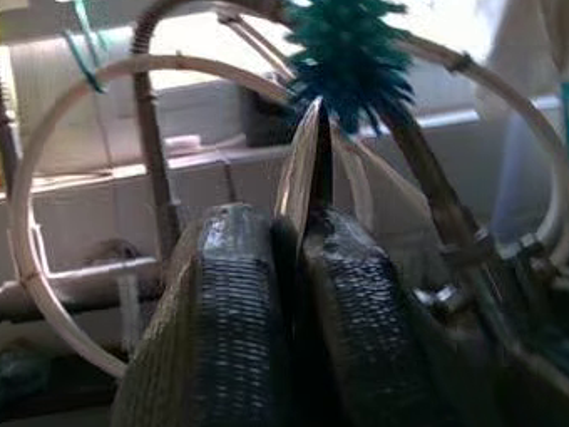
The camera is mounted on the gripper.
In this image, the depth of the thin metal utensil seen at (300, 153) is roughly 0.101 m.
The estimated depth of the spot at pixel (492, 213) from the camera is 0.496 m.
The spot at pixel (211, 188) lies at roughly 0.466 m from the camera.
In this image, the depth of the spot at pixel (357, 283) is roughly 0.072 m.
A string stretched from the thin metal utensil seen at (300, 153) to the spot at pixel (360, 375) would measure 0.045 m.
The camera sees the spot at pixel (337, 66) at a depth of 0.293 m.
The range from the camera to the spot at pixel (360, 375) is 0.063 m.
